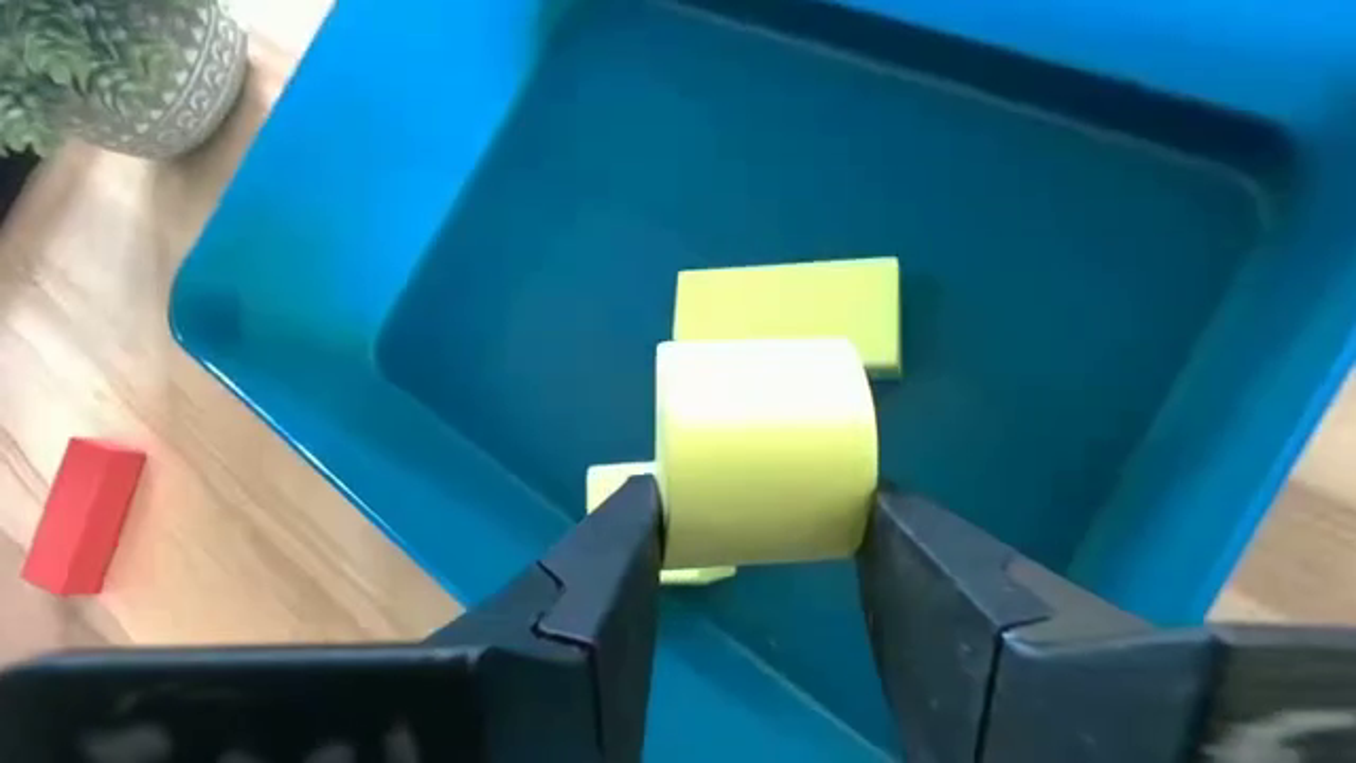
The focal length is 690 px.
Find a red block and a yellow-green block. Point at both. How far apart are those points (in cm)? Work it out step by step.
Red block: pixel (77, 533), depth ≈ 27.6 cm
Yellow-green block: pixel (801, 299), depth ≈ 18.2 cm
Difference across the image ≈ 28.9 cm
Depth difference = 27.6 − 18.2 = 9.4 cm
Straight-line distance = √(difference across the image² + depth difference²) = √(28.9² + 9.4²) = 30.4 cm
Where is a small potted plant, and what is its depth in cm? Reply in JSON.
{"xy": [119, 66], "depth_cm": 24.8}
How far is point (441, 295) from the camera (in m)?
0.25
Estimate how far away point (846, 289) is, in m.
0.18
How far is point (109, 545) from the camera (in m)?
0.28
